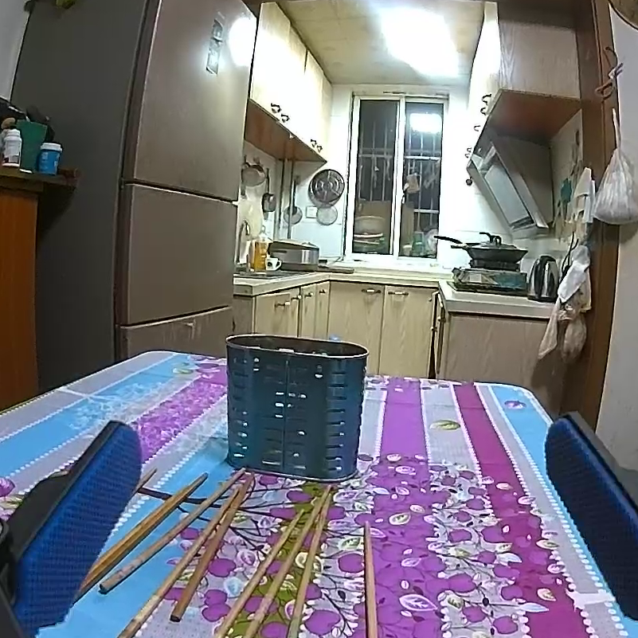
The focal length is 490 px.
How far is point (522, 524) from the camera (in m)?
0.409
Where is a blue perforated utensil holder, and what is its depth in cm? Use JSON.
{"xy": [295, 393], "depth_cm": 48.8}
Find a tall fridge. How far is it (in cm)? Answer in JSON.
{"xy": [140, 83], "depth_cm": 106.7}
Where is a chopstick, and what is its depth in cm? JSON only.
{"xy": [224, 518], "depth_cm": 39.6}
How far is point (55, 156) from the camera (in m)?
1.043
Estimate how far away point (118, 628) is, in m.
0.240
